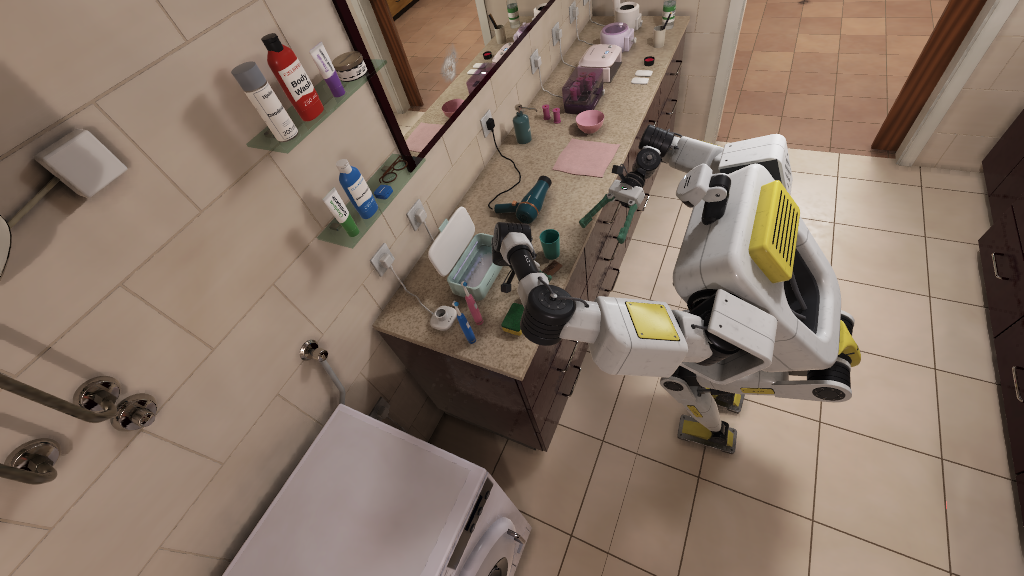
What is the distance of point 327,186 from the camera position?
3.940 feet

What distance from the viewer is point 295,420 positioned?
1297mm

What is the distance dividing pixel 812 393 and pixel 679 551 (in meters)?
0.813

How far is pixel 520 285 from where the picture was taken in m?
0.990

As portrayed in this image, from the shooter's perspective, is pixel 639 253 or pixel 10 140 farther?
pixel 639 253

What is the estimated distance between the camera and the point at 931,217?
7.643ft

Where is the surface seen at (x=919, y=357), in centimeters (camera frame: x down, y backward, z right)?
(30.2, -190.9, 177.3)

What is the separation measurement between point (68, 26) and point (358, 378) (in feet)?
3.629

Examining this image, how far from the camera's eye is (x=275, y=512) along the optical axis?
113.7cm

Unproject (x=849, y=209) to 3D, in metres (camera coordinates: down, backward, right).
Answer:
(-0.440, -2.456, 1.890)

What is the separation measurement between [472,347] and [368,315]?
38.6 cm

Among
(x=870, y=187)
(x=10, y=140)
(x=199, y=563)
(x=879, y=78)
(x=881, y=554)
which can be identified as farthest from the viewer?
(x=879, y=78)

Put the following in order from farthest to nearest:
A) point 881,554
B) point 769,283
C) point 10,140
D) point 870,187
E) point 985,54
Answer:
1. point 870,187
2. point 985,54
3. point 881,554
4. point 769,283
5. point 10,140

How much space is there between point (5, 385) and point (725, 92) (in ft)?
10.459

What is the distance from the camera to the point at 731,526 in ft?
5.442

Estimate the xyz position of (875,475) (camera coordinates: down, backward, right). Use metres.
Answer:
(0.716, -1.676, 1.389)

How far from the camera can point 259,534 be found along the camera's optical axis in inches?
43.71

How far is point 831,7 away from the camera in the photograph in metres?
3.797

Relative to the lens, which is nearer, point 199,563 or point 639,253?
point 199,563

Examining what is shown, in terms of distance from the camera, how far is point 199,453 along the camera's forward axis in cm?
105.1

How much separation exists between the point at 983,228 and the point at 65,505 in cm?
361.0

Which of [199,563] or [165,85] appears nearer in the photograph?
[165,85]

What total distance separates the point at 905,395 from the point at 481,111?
212.0 centimetres
